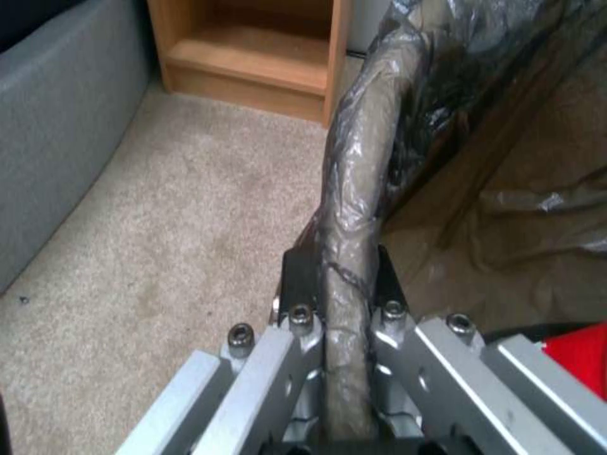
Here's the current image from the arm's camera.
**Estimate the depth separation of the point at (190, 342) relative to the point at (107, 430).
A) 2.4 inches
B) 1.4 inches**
A)

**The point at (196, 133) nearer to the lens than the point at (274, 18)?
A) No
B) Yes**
B)

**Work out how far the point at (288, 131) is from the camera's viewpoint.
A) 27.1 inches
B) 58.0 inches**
A)

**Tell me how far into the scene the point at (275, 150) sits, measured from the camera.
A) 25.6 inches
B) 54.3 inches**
A)

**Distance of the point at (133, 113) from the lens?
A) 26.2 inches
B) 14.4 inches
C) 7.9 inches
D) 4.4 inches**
A)

